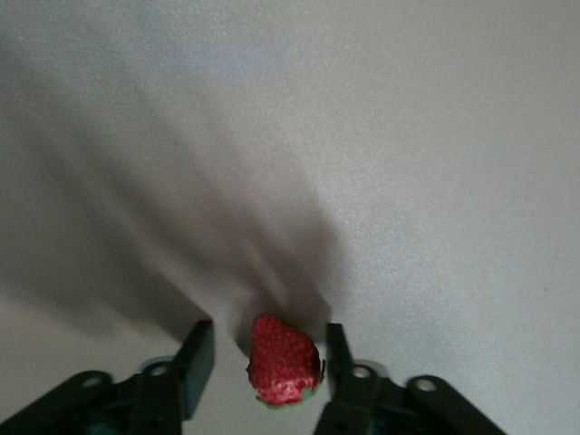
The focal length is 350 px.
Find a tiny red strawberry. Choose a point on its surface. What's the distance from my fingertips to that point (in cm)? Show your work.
Where the fingertips would meet: pixel (270, 354), depth: about 16.4 cm
Tiny red strawberry: pixel (285, 361), depth: about 13.6 cm
Ahead = object depth - fingertip depth = 13.6 - 16.4 = -2.8 cm
Right of the fingertips: about 0.7 cm
Down from the fingertips: about -0.8 cm
Straight-line distance = sqrt(ahead^2 + right^2 + down^2) = sqrt((-2.8)^2 + 0.7^2 + (-0.8)^2) = 3.0 cm
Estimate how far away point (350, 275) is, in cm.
15.1
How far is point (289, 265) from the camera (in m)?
0.146
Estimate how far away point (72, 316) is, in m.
0.142
